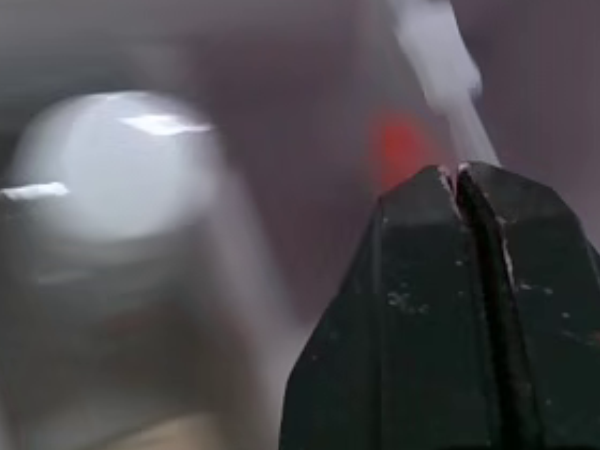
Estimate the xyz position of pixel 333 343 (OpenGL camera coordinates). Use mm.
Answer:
(3, -9, -68)

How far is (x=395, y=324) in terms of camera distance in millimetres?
65

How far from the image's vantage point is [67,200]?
0.118 m

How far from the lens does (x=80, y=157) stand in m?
0.119

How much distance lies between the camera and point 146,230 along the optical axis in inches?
4.80

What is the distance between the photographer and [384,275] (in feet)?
0.230

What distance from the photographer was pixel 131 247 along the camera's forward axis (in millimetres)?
124

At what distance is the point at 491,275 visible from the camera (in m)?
0.071

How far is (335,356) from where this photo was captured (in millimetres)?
66

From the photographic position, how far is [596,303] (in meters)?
0.066
